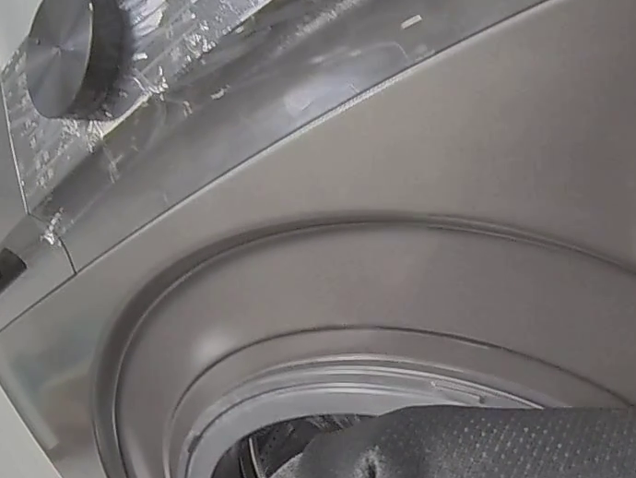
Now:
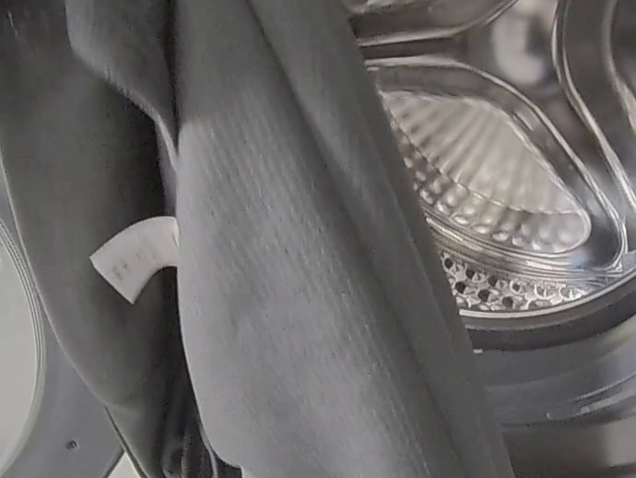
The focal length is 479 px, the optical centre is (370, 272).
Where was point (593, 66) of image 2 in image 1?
hidden
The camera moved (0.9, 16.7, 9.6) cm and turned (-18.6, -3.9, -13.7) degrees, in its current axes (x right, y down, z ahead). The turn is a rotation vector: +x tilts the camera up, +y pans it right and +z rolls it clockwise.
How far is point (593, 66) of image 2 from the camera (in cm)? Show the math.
In image 1: hidden, so can't triangulate
Estimated depth ≈ 38.6 cm
